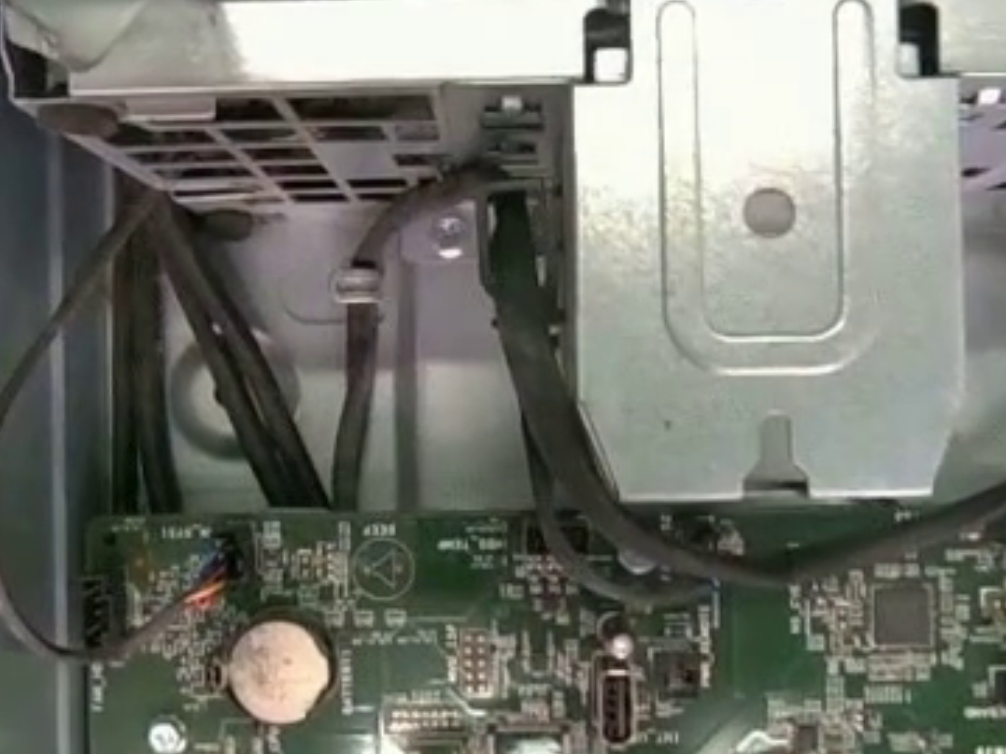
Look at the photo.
Looking through the camera, which side of the metal drive cage at (766, 183) does the coin battery at (278, 671) sit on, right or left?
Left.
If you rotated the image a full 360 degrees, which side of the metal drive cage at (766, 183) would the coin battery at (278, 671) be on, right or left?
Left.
Would the coin battery at (278, 671) need a longer hook than the metal drive cage at (766, 183) to pull it in to the camera?
Yes.
